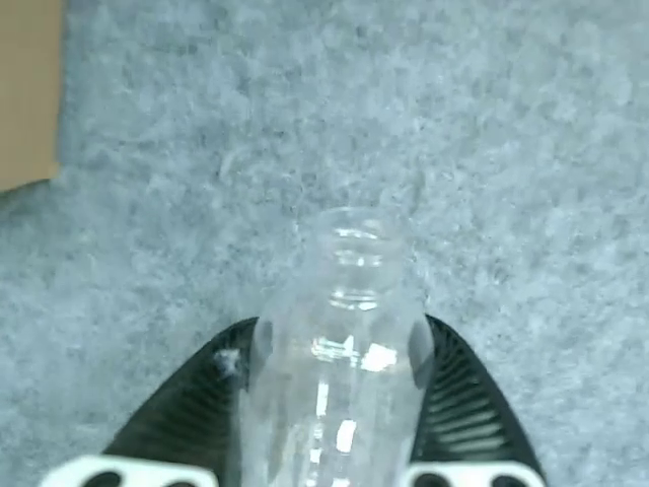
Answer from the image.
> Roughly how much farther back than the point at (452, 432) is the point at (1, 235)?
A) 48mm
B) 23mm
A
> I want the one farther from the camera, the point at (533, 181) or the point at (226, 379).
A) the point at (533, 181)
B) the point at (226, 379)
A
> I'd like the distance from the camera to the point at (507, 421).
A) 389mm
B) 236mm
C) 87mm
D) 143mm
C
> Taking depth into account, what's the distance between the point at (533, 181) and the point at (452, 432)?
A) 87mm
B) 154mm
A
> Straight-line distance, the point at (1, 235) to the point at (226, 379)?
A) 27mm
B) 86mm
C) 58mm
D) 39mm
B
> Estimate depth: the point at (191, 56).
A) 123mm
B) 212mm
A
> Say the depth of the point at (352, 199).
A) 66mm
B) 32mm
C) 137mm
C
